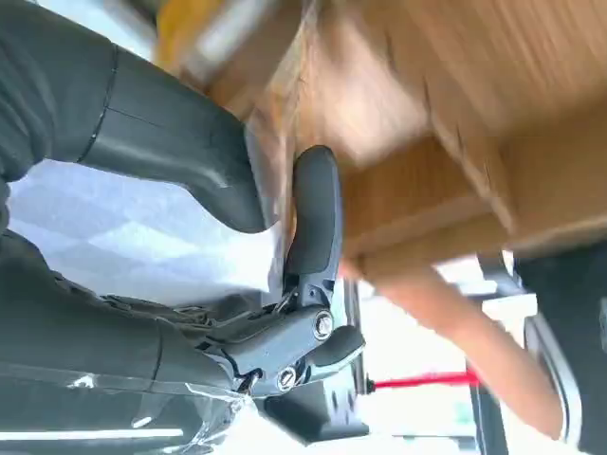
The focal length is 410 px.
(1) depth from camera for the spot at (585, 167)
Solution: 188 mm from the camera.
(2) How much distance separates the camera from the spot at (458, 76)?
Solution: Around 200 mm.
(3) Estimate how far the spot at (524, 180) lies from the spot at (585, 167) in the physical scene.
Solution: 25 mm or so.
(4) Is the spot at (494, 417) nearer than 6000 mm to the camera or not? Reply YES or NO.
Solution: YES
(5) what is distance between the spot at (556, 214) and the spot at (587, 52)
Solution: The distance is about 73 mm.
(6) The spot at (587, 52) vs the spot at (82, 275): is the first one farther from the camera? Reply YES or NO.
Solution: NO
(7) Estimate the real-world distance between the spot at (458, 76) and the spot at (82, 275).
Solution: Somewhere around 3202 mm.
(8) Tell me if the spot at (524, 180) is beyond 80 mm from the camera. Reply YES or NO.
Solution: YES
